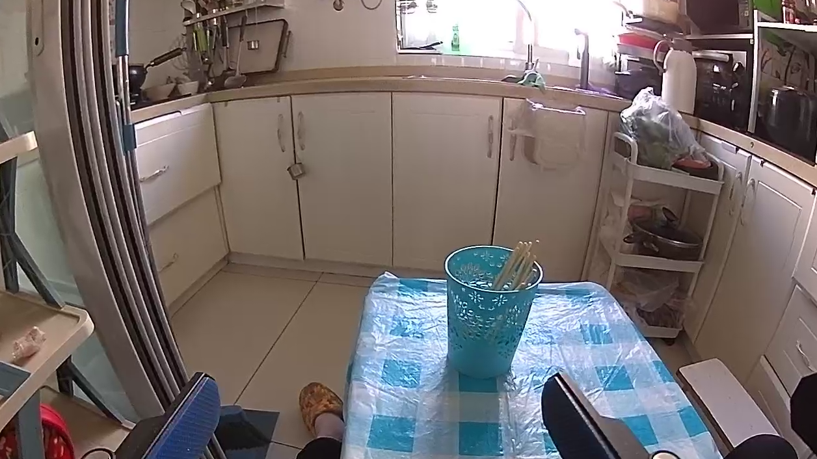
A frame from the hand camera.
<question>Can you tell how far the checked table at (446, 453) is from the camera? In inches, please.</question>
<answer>17.0 inches</answer>
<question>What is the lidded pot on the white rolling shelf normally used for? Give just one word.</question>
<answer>Cooking</answer>
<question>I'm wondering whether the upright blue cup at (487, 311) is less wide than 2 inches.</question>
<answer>no</answer>
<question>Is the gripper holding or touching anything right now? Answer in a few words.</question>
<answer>No, nothing</answer>
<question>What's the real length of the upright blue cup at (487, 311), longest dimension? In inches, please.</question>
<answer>7.6 inches</answer>
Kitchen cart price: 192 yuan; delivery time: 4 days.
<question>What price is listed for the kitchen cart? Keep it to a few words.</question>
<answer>192 yuan</answer>
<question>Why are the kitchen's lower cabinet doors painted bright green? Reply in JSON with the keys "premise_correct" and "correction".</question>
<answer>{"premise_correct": false, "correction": "The lower cabinet doors are white or cream, not bright green."}</answer>
